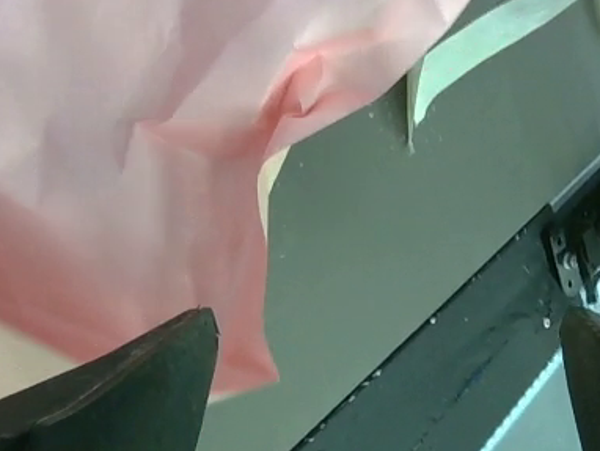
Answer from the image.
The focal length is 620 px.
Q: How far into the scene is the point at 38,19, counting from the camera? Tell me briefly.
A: In camera coordinates, the point at 38,19 has a depth of 19.4 centimetres.
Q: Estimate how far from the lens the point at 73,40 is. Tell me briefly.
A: The camera is separated from the point at 73,40 by 19.6 centimetres.
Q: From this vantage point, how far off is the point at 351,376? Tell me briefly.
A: From the viewpoint of this photo, the point at 351,376 is 34.6 centimetres away.
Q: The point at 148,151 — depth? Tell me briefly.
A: From the lens, the point at 148,151 is about 20.3 centimetres away.
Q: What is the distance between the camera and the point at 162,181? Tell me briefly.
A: Looking through the camera, the point at 162,181 is about 20.4 centimetres away.
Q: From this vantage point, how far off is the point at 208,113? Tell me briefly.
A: The depth of the point at 208,113 is 19.8 centimetres.
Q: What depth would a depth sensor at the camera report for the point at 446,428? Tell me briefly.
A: The range from the camera to the point at 446,428 is 39.7 centimetres.
